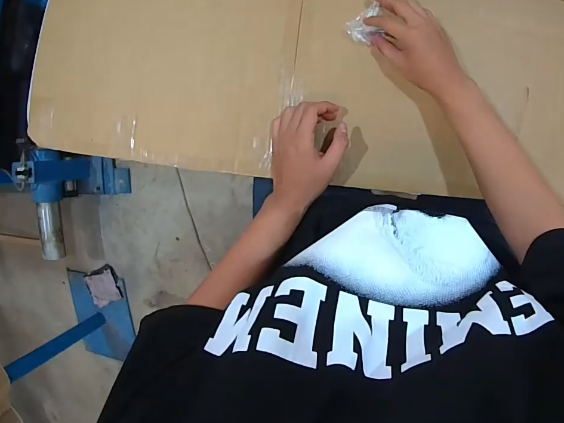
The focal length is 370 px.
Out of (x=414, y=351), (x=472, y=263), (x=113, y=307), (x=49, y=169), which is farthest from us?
(x=113, y=307)

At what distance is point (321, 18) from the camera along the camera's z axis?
0.493 m

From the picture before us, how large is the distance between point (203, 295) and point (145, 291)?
3.702 ft

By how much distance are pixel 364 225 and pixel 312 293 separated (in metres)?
0.110

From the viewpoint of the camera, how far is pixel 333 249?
1.199 ft

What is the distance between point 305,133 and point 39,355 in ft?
4.890

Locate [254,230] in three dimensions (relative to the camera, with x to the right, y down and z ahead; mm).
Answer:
(-36, 26, 488)

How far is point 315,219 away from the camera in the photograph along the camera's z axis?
1.644ft

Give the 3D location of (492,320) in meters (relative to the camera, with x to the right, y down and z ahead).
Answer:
(0.175, 0.101, 0.270)

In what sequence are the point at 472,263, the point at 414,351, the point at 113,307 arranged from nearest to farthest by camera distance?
the point at 414,351
the point at 472,263
the point at 113,307

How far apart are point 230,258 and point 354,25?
1.231 ft

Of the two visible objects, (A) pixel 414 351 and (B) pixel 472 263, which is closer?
(A) pixel 414 351

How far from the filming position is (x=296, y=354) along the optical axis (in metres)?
0.276

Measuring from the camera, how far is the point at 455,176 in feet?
1.572

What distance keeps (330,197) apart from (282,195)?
0.083 metres

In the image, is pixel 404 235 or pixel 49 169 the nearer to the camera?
pixel 404 235

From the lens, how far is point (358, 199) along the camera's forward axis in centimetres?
55.3

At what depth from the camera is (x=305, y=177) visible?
473mm

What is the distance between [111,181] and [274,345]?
4.380 feet

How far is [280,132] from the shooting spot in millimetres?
498

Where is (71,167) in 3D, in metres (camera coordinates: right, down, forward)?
(-0.840, -0.139, 1.272)

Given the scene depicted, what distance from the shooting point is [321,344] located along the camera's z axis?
29.2 cm
